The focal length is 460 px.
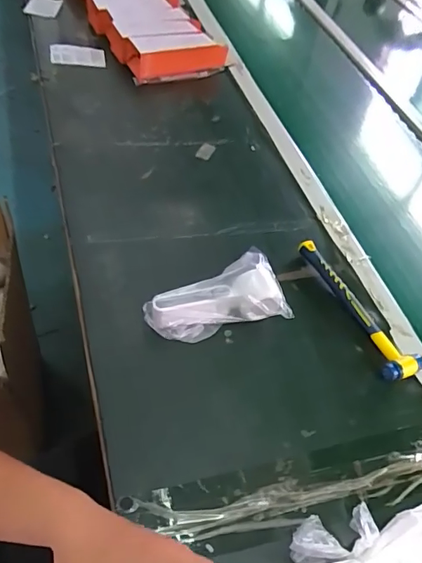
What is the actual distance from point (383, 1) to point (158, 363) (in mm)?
1536

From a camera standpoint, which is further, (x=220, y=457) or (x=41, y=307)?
(x=41, y=307)

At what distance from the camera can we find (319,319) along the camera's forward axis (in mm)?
637

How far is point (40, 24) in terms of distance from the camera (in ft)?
3.70

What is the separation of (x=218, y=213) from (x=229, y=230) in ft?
0.18

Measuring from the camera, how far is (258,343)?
597 millimetres

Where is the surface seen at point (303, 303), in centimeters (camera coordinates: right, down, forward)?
(13.1, 3.3, 66.0)

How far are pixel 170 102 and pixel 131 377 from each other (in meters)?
0.62

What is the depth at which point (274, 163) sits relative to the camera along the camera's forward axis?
34.42 inches

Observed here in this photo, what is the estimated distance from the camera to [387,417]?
1.803ft

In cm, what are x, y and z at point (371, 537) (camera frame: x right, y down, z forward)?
(14.5, 23.0, 39.2)

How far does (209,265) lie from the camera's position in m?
0.72

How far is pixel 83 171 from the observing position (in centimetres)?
79.5

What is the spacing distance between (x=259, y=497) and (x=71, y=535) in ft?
0.75

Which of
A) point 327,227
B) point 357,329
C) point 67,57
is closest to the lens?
point 357,329

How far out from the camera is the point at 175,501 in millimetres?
443

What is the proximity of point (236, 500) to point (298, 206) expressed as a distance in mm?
506

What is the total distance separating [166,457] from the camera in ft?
1.56

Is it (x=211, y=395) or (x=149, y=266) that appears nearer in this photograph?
(x=211, y=395)

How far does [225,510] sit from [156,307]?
0.24m

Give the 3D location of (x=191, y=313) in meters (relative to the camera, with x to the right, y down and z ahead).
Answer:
(-0.025, 0.042, 0.573)

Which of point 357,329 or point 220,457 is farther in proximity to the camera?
point 357,329

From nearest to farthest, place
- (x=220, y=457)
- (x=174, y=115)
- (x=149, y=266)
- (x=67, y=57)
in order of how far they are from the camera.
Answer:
1. (x=220, y=457)
2. (x=149, y=266)
3. (x=174, y=115)
4. (x=67, y=57)
